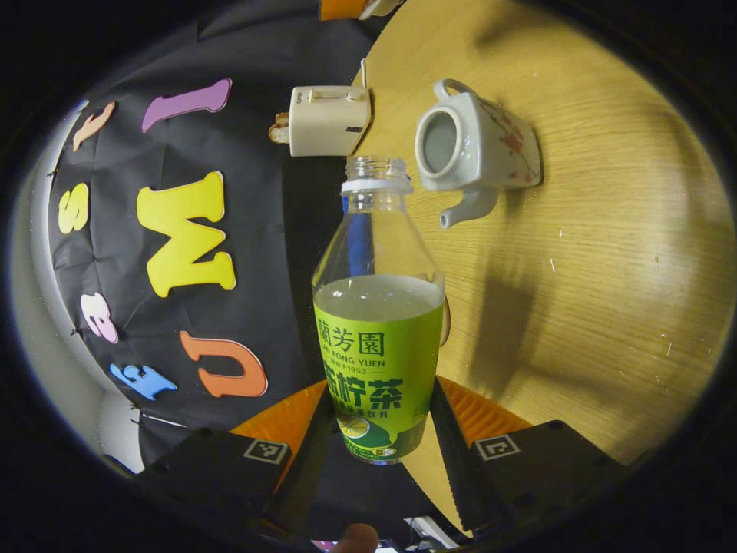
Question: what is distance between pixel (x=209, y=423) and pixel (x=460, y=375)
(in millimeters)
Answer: 978 millimeters

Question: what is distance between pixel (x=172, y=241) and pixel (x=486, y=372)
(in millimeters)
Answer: 726 millimeters

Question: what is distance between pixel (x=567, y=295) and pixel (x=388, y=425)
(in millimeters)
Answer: 135 millimeters

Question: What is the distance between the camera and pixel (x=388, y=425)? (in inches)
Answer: 4.0 inches

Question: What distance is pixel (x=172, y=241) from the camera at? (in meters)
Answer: 0.491 meters

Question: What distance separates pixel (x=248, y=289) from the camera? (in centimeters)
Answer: 58.2 centimeters

